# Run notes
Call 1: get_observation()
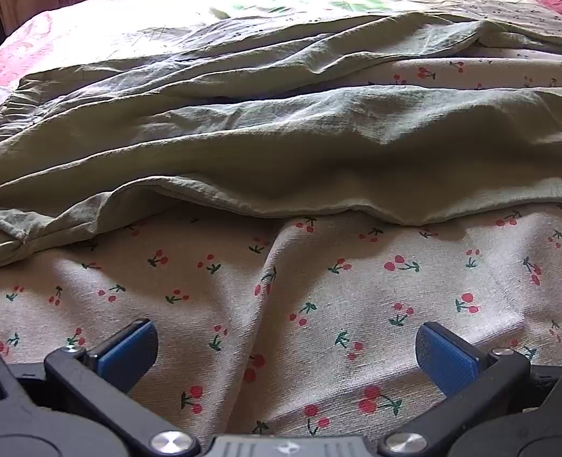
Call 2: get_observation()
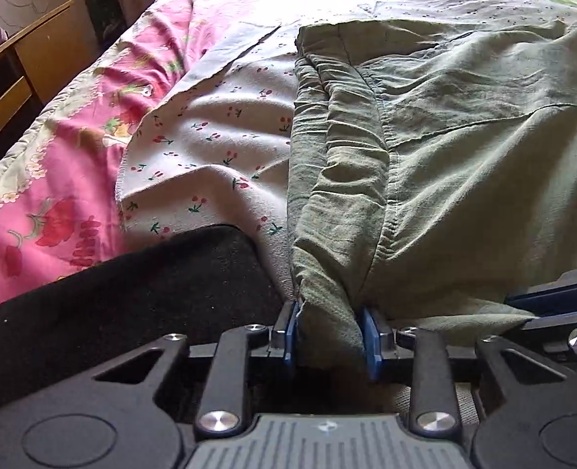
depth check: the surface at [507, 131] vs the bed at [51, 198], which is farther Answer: bed at [51, 198]
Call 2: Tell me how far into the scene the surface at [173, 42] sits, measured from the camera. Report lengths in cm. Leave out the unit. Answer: 58.7
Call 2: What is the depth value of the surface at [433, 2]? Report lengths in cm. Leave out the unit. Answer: 46.8
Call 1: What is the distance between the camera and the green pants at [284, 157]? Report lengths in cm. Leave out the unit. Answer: 23.4
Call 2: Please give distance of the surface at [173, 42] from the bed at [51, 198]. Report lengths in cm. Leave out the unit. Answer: 41.7
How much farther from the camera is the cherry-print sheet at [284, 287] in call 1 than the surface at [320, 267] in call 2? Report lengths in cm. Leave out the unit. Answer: 5.8
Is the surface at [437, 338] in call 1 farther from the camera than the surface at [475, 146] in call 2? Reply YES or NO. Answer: NO.
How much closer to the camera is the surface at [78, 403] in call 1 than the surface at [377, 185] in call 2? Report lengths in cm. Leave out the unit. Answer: 10.6
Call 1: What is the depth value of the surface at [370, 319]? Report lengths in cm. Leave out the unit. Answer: 18.2
